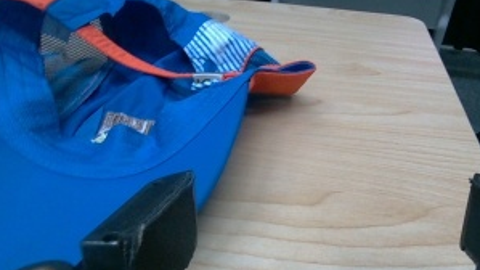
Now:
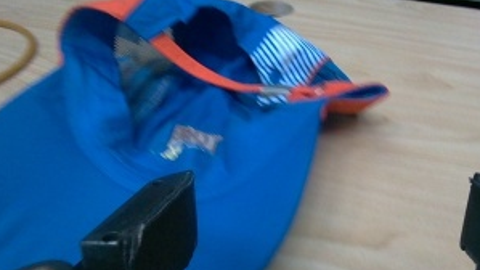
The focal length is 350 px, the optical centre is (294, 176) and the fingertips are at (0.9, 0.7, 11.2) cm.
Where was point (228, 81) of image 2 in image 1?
[161, 70]
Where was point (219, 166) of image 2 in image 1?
[151, 144]
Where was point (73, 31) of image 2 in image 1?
out of view
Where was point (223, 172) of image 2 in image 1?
[155, 148]
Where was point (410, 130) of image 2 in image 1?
[341, 108]
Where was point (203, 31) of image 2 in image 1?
[134, 26]
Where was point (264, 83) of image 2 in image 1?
[197, 71]
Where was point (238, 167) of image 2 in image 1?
[169, 144]
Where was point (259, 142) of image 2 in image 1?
[190, 116]
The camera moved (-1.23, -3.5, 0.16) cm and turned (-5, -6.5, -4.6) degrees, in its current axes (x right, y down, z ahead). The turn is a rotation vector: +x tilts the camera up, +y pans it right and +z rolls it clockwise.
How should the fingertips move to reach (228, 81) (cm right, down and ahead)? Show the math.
In image 1: (161, 70)
Lens distortion: small
Without the rotation = (161, 70) rotated by (5, 6.5, 4.6) degrees = (211, 31)
Shift in y = 31 - 81 = -50 px
Pixels from centre = 31 - 176 = -145 px
Depth = (focal length * move down - pixels from centre * move ahead) / shift = (350 * (-3.5) - (-145) * 0.16) / (-50) = (-1225 - (-23.2)) / (-50) = -1201.8 / (-50) = 24.0 cm
Right of the camera = (x - centre x) * depth / focal length = (228 - 294) * 24.0 / 350 = -4.5 cm
Down from the camera = (y - centre y) * depth / focal length = (81 - 176) * 24.0 / 350 = -6.5 cm
Offset = (right, down, depth) - fingertips = (-4.5, -6.5, 24.0) - (0.9, 0.7, 11.2) = (-5.4, -7.2, 12.8) cm
If I closed now, would that point be between the fingertips? no
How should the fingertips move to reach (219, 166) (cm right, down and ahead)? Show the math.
In image 1: (151, 144)
Lens distortion: small
Without the rotation = (151, 144) rotated by (5, 6.5, 4.6) degrees = (198, 105)
Shift in y = 105 - 166 = -61 px
Pixels from centre = 105 - 176 = -71 px
Depth = (focal length * move down - pixels from centre * move ahead) / shift = (350 * (-3.5) - (-71) * 0.16) / (-61) = (-1225 - (-11.36)) / (-61) = -1213.64 / (-61) = 19.9 cm
Right of the camera = (x - centre x) * depth / focal length = (219 - 294) * 19.9 / 350 = -4.3 cm
Down from the camera = (y - centre y) * depth / focal length = (166 - 176) * 19.9 / 350 = -0.6 cm
Offset = (right, down, depth) - fingertips = (-4.3, -0.6, 19.9) - (0.9, 0.7, 11.2) = (-5.2, -1.3, 8.7) cm
If I closed now, would that point be between the fingertips? no
